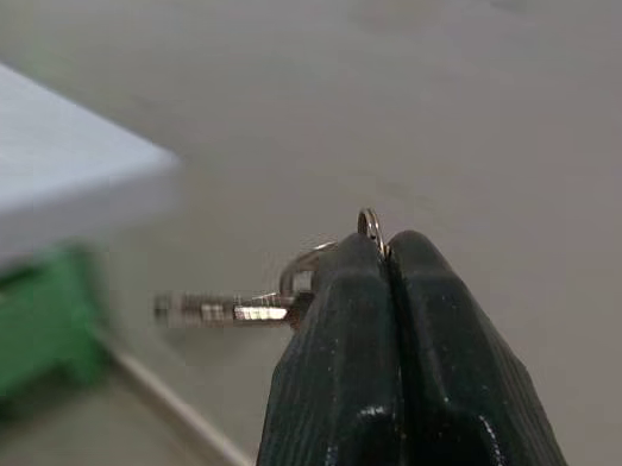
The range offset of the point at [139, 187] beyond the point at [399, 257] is 28.5 centimeters.
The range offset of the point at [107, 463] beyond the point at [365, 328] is 85.1 centimeters.
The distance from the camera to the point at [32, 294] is 90.2 centimeters.
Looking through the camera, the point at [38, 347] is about 95.1 centimeters away.
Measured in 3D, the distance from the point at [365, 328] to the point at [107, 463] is 102.0 centimeters.
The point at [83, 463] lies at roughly 91.3 centimeters from the camera.
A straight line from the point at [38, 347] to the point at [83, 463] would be 23.2 centimeters long.
